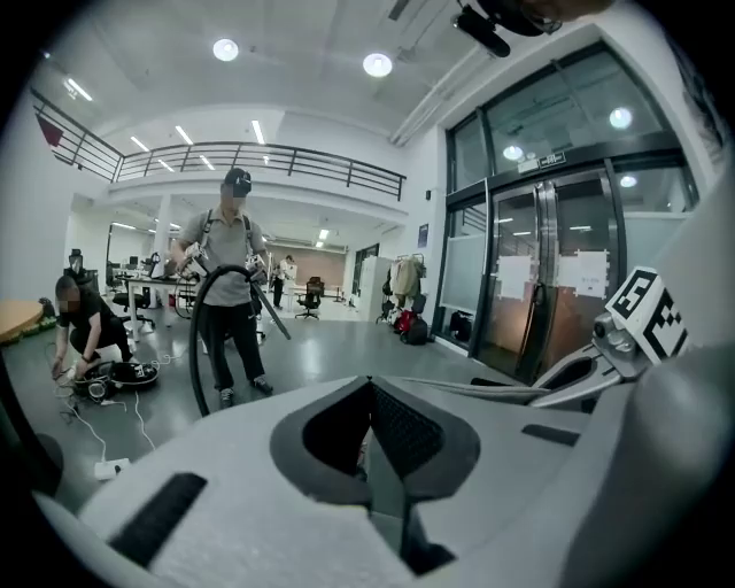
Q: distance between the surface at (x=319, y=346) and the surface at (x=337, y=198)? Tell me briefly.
2.98m
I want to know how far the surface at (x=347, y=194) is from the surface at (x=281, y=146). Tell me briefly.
Close to 1.98m.
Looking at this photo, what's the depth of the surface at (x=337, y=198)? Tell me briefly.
3.40m from the camera.
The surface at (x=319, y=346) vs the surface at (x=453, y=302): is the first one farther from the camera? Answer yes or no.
No
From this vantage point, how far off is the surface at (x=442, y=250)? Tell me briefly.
Roughly 3.13m.
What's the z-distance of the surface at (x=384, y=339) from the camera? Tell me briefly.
Close to 2.96m.
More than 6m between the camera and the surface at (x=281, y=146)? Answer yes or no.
No
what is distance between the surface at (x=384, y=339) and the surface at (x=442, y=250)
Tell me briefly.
Straight line: 2.01m.
